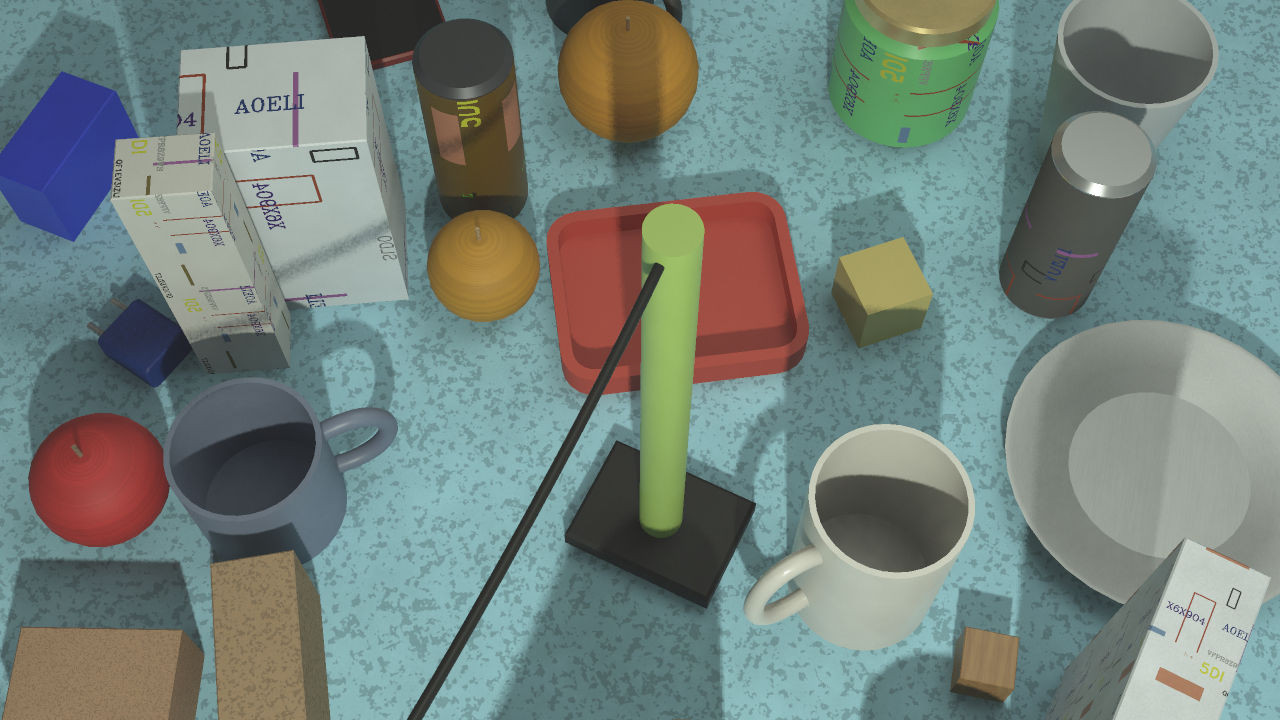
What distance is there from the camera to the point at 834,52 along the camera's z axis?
91.6cm

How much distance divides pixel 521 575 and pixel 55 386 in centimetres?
28.7

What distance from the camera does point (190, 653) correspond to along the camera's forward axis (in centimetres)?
76.0

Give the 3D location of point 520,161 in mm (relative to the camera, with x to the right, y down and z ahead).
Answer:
(-68, -113, 869)

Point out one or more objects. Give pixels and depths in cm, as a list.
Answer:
- block (881, 292): 84.0 cm
- cup (1128, 64): 90.1 cm

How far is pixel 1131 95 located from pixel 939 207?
0.13m

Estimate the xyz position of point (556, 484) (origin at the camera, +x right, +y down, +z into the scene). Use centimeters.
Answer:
(-4.5, 6.8, 83.0)

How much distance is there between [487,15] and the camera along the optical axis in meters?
0.98

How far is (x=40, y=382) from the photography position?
33.75 inches

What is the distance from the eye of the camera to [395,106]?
945 millimetres

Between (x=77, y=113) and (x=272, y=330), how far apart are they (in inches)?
7.27

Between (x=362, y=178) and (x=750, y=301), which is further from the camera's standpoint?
(x=750, y=301)

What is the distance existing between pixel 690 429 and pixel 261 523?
0.782 feet

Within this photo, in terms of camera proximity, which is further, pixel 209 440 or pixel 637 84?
pixel 637 84

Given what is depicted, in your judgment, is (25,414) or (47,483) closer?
(47,483)

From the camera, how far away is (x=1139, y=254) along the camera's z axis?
0.90 metres

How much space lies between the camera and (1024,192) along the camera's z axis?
91.8 centimetres

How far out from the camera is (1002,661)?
0.76m
